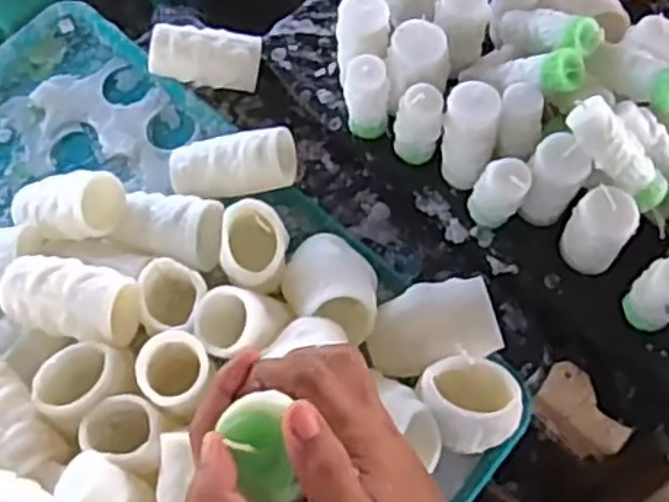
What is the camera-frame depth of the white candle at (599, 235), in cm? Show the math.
Opposite edges: (626, 192), (570, 267)
Physical size across the view ≈ 8.2 cm
Size in pixels = sqrt((626 - 570)^2 + (267 - 192)^2) = 94 px
Focal length ≈ 810 px
Distance from the camera = focal length * physical size / size in pixels = 810 * 8.2 / 94 = 70.7 cm
